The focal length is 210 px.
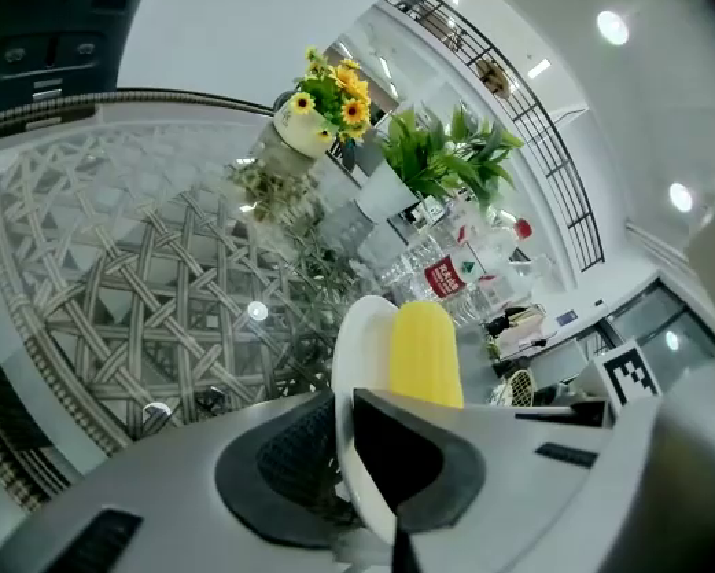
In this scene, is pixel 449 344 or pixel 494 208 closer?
pixel 449 344

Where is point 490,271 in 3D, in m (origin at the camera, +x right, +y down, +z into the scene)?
(0.222, -0.026, 0.318)

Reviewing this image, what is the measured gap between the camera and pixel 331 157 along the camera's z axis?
0.47 metres

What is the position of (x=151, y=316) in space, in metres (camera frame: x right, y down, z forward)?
(-0.118, 0.017, 0.087)

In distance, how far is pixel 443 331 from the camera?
146 mm

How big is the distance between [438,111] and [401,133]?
15.562ft

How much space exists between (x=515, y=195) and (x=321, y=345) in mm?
5405

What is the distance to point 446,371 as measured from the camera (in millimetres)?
133

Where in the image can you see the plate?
[364,353]

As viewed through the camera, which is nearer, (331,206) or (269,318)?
(269,318)

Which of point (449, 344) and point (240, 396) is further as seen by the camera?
point (449, 344)

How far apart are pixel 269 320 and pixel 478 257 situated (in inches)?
12.59

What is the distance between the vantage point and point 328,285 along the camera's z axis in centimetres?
22.9

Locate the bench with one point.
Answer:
[133, 285]

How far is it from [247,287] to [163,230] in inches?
3.08

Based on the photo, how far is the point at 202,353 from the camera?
10.2 cm

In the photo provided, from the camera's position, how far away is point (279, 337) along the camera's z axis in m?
0.15

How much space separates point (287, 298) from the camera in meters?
0.17

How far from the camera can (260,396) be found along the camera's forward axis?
0.12 meters

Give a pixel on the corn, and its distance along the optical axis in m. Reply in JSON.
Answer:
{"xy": [423, 353], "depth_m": 0.136}
